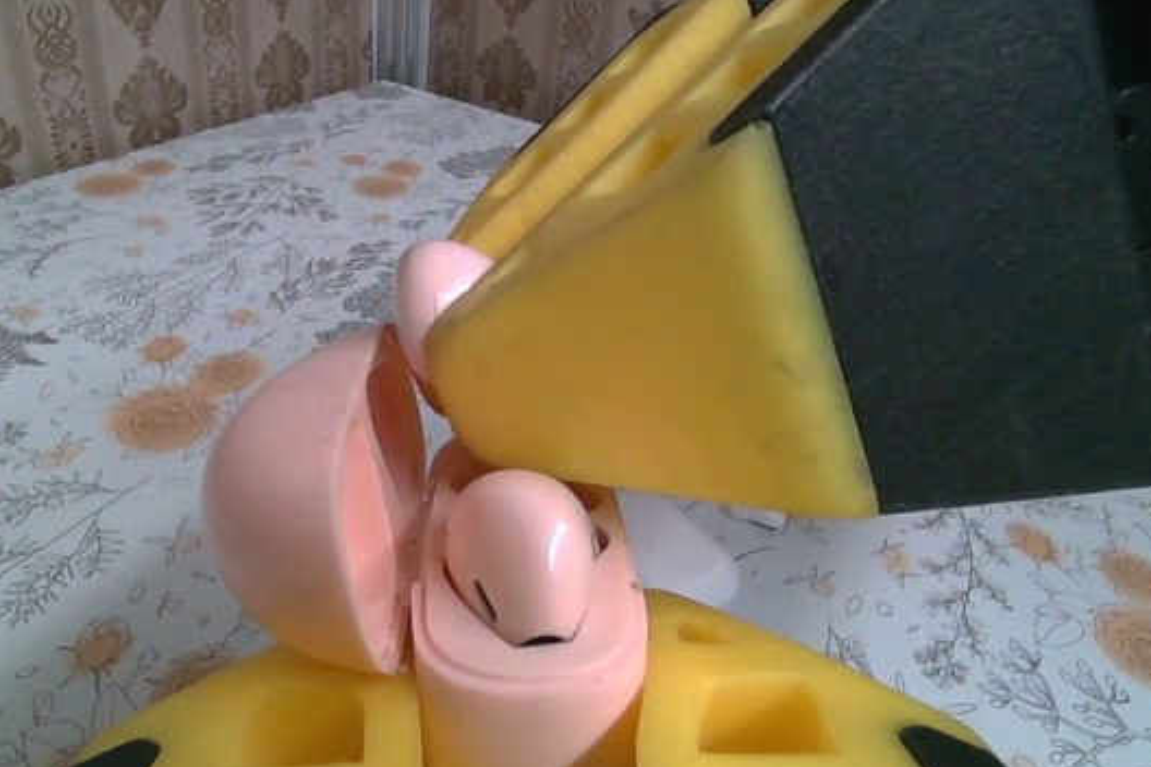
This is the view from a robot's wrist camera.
Query: Pretend the robot grabs the pink charging case seen at (325, 506) and brings it to the earbud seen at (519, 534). Does the gripper carry it left or right in the frame?
Result: Right.
Query: Hey, quick question: would the earbud be narrow enough for the gripper if the fingers open to 30 mm?
Result: Yes.
